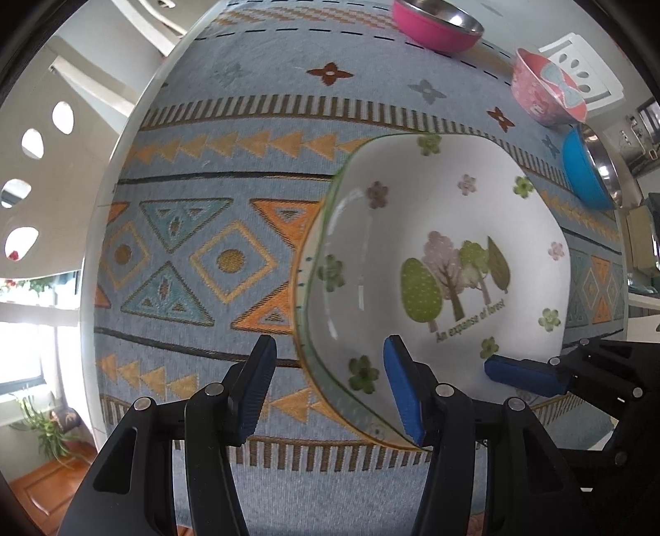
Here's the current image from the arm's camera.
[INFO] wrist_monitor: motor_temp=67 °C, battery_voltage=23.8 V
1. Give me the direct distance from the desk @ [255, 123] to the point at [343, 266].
approx. 0.140m
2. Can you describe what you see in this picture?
Stacked plates sit on a table covered with a patterned cloth, with several bowls and white chairs around and black gripper fingers in the foreground.
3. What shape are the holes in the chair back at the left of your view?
Round or oval
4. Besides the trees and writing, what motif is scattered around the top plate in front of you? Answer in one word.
Flowers
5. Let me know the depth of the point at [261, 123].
approx. 0.176m
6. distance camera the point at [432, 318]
approx. 0.147m
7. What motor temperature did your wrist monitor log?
67 °C
